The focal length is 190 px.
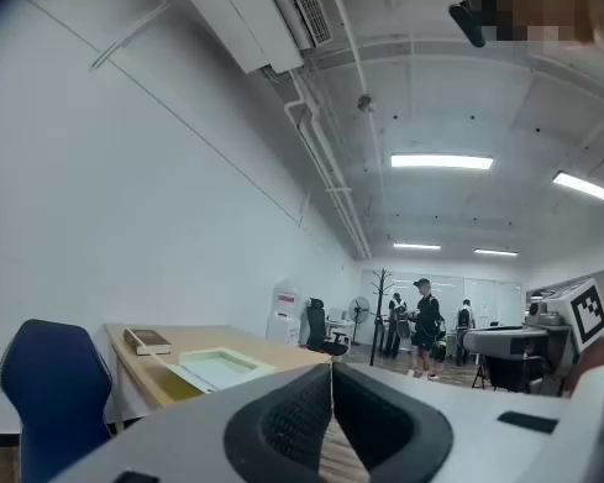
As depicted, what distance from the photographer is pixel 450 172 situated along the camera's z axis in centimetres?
266.7

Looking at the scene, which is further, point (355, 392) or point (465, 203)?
point (465, 203)

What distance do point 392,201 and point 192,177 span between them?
4.132 metres

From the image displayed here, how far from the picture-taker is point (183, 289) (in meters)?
1.226

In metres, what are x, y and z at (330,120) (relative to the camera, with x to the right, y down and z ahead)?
(0.304, -1.466, 2.071)

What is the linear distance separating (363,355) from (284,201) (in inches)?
145.52

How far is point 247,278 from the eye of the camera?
1814 mm

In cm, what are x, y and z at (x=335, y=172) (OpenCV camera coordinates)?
(41.0, -89.5, 232.8)

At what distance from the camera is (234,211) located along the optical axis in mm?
1674

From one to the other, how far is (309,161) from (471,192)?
321.0 cm

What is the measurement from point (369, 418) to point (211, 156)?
5.792ft

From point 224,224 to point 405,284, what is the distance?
500.4 centimetres

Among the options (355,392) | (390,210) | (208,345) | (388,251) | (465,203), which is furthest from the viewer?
(388,251)

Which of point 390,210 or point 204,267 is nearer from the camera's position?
point 204,267

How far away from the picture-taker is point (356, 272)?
5.522 m

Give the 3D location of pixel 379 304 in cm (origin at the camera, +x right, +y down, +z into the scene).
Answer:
(115.1, 92.7, 250.1)

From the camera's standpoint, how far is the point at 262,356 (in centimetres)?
90.9

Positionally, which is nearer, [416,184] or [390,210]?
[416,184]

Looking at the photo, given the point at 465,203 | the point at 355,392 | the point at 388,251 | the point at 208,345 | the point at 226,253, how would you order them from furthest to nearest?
the point at 388,251 → the point at 465,203 → the point at 226,253 → the point at 208,345 → the point at 355,392

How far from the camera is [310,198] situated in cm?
303.0

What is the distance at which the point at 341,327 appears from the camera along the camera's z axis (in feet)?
10.112

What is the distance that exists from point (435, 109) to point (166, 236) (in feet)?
10.291

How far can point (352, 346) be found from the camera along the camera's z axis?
4357 mm
